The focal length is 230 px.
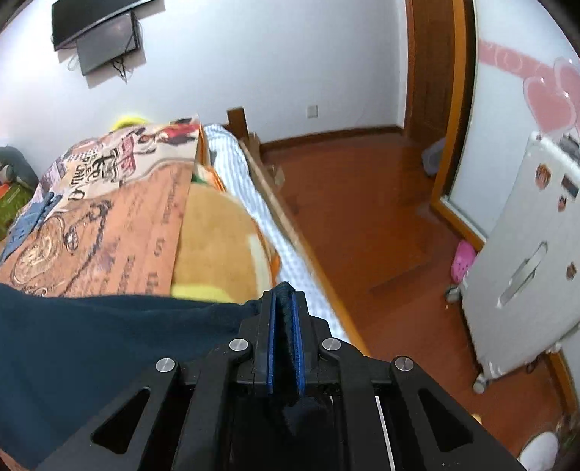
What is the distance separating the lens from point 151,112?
1135 mm

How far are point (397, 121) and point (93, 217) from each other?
87.54 inches

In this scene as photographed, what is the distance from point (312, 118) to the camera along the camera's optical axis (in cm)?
157.2

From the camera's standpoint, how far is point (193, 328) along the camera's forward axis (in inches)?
5.74

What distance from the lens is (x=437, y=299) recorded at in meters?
0.697

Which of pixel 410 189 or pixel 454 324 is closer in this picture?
pixel 454 324

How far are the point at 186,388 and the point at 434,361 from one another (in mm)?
769

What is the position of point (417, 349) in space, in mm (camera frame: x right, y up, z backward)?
(402, -351, -589)

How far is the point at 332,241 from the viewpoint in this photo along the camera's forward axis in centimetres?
94.1

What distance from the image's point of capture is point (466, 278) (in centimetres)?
59.1

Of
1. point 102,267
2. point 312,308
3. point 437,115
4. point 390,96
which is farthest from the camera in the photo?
point 390,96

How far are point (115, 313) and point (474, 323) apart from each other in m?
0.841

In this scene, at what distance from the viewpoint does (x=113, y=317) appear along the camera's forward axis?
13.2 centimetres

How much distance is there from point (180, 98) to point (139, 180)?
1204mm

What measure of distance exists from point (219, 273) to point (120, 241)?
12.7 cm

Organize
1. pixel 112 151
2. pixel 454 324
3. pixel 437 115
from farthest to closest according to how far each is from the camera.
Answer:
pixel 437 115, pixel 454 324, pixel 112 151

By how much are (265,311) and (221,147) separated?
625 millimetres

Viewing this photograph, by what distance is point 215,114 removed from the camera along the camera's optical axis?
1324 mm

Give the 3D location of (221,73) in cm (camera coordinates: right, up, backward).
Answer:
(-41.0, 100.4, -114.9)

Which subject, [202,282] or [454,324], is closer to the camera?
[202,282]

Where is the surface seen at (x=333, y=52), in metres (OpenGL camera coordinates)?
(0.317, 1.274, -1.247)

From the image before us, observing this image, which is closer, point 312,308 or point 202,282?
point 202,282

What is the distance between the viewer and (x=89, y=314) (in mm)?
127
